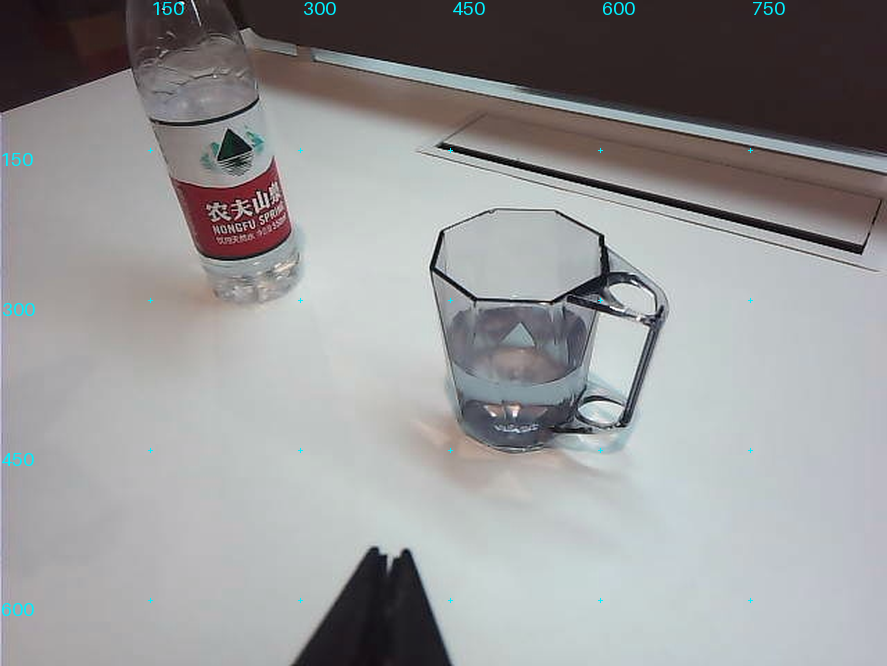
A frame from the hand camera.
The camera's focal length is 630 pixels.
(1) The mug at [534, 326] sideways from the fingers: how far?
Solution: right: 0.040 m
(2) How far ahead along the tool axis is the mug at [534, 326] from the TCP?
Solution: 0.166 m
